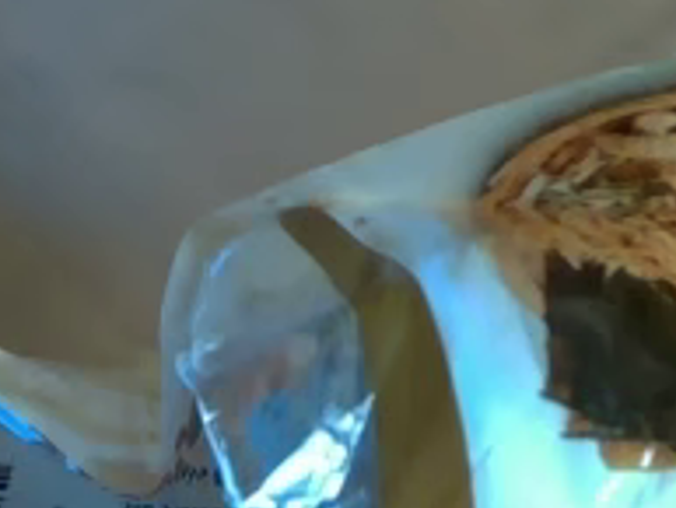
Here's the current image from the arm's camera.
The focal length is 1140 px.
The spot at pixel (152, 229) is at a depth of 23 centimetres.
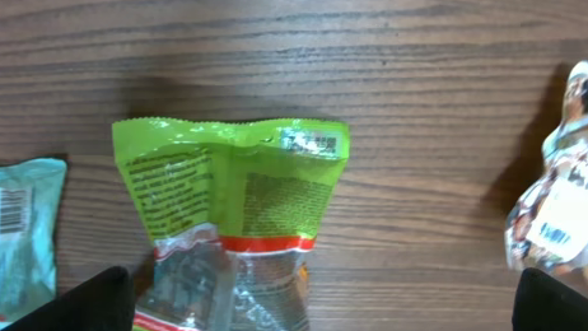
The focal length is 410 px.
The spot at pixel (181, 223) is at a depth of 25 centimetres.
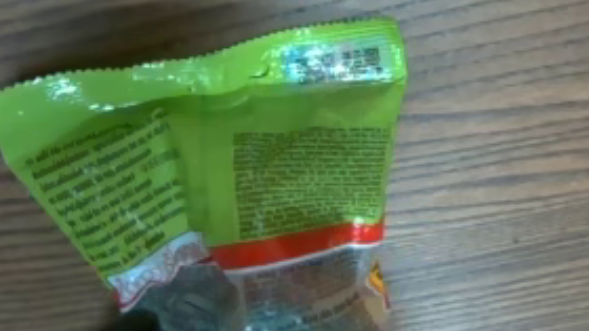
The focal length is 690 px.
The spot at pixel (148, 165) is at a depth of 25 centimetres.
